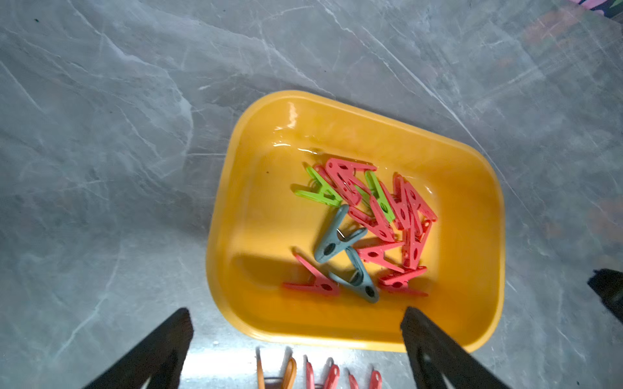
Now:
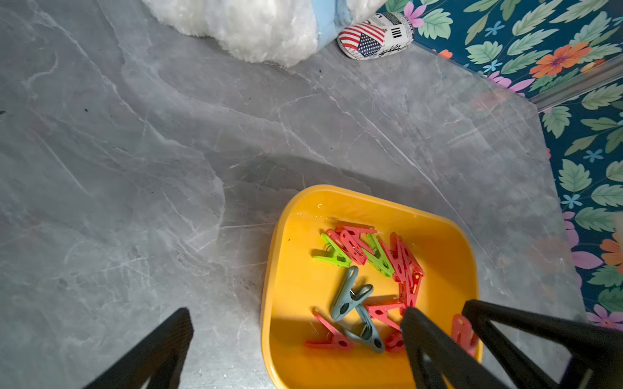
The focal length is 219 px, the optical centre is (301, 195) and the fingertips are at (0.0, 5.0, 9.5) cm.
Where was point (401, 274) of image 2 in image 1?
[404, 221]
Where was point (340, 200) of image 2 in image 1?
[324, 118]
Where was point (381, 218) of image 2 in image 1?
[383, 150]
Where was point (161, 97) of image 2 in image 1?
[119, 8]
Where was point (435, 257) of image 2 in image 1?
[453, 204]
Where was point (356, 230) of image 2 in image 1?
[349, 165]
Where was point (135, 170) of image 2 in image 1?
[91, 87]
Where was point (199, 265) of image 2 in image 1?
[163, 193]
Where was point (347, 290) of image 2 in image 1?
[334, 229]
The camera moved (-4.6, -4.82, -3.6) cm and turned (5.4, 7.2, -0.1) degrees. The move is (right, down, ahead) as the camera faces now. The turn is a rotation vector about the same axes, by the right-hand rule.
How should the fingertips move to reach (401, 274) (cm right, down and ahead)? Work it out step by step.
Match in image 1: (404, 221)
Lens distortion: small, but non-square pixels can throw off triangulation
Estimated depth ≈ 27.5 cm
Right of the camera ≈ 12.6 cm
Down from the camera ≈ 9.4 cm
From the fingertips = (right, down, depth) − fingertips = (12.6, 9.4, 27.5) − (0.0, 5.0, 9.5) = (12.6, 4.4, 18.0) cm
Between the fingers? no
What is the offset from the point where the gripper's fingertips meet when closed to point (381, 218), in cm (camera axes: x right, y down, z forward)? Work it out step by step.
Match in image 1: (383, 150)
Lens distortion: small
Corrected for the turn = (383, 150) rotated by (-5.4, -7.2, 0.1) degrees = (352, 173)
Disparity in y = 173 − 218 = -45 px
Pixels from centre = 173 − 195 = -22 px
Depth = (focal length × move down − pixels from centre × move ahead) / disparity = (219 × (-4.82) − (-22) × (-3.6)) / (-45) = (-1055.58 − 79.2) / (-45) = -1134.78 / (-45) = 25.2 cm
Right of the camera ≈ 9.3 cm
Down from the camera ≈ 2.5 cm
From the fingertips = (right, down, depth) − fingertips = (9.3, 2.5, 25.2) − (0.0, 5.0, 9.5) = (9.3, -2.5, 15.7) cm
Between the fingers? no
